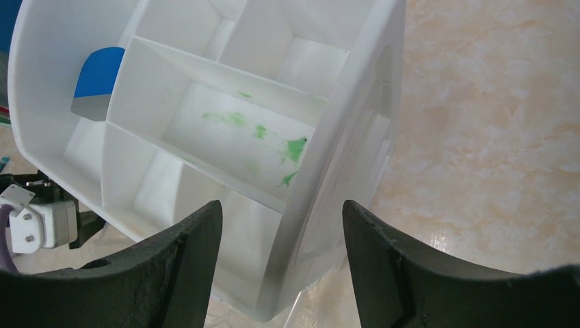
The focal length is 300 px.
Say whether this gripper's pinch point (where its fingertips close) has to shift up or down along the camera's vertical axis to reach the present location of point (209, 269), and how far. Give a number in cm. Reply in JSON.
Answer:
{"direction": "down", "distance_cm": 2.2}

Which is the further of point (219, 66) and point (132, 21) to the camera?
point (132, 21)

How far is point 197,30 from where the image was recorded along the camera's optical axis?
200mm

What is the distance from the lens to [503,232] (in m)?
0.309

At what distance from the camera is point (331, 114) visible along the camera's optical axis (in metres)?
0.112

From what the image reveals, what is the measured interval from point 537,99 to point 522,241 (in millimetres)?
157

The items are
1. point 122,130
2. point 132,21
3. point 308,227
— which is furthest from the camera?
point 132,21

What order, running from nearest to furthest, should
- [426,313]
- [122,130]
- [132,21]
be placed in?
[426,313] < [122,130] < [132,21]

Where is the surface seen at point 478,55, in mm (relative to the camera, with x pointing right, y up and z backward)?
(226, 133, -351)

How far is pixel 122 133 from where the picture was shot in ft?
0.595

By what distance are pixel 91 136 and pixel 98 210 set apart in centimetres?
7.9

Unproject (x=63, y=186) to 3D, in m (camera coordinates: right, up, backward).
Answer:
(-0.158, -0.014, -0.204)

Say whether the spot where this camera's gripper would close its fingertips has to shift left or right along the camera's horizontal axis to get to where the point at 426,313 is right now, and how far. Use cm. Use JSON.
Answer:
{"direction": "right", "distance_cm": 3.3}

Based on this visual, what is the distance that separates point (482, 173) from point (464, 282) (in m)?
0.333

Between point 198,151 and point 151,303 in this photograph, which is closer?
point 151,303

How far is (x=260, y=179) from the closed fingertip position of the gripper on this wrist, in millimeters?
36

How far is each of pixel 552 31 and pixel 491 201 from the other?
0.208m

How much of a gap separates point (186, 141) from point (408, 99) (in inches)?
11.01

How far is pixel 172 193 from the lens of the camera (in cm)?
20.0

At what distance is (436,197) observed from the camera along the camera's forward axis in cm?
33.5

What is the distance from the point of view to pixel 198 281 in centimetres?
10.8

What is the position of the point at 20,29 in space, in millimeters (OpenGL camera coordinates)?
(-177, 90, -193)

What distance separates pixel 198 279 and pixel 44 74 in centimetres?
20.7

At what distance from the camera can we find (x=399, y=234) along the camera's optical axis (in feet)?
0.326

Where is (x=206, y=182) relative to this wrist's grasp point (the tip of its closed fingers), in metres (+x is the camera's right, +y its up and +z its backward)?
(-0.044, 0.011, -0.021)

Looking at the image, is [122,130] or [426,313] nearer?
[426,313]

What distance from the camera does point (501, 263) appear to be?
0.304 meters
